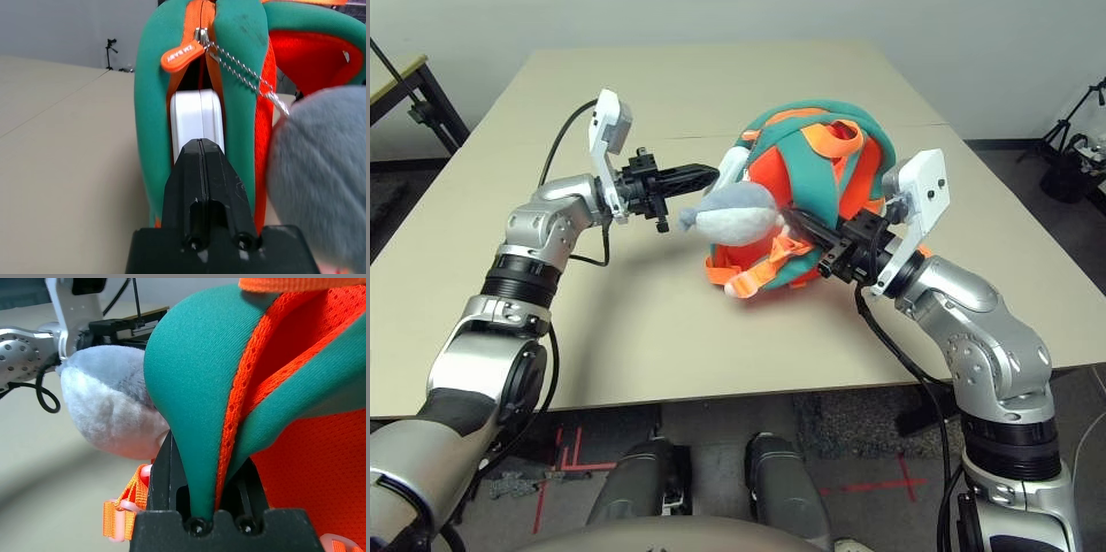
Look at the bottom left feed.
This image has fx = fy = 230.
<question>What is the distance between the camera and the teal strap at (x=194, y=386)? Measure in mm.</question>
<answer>69</answer>
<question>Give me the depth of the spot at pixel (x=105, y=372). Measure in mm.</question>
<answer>142</answer>
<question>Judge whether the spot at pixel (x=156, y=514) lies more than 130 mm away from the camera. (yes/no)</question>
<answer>No.</answer>
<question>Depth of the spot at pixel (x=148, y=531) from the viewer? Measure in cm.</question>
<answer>6.2</answer>
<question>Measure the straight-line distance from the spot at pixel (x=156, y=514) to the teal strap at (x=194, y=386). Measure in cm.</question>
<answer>3.9</answer>
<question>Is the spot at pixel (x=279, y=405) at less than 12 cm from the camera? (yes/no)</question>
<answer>Yes.</answer>
